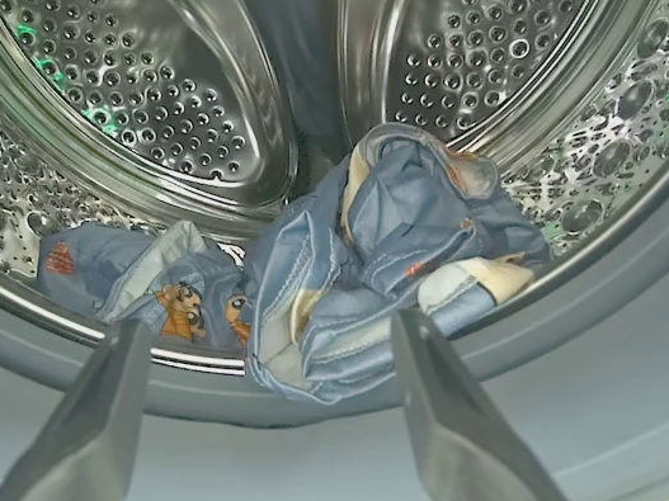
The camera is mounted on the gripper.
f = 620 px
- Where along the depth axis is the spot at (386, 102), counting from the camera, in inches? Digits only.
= 19.2
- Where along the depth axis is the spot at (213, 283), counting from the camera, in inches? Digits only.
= 14.1
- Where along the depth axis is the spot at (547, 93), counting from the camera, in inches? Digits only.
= 19.2
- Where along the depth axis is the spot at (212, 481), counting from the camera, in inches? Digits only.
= 7.7
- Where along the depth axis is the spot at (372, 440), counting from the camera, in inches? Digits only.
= 8.3
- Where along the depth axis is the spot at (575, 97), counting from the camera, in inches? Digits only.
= 18.2
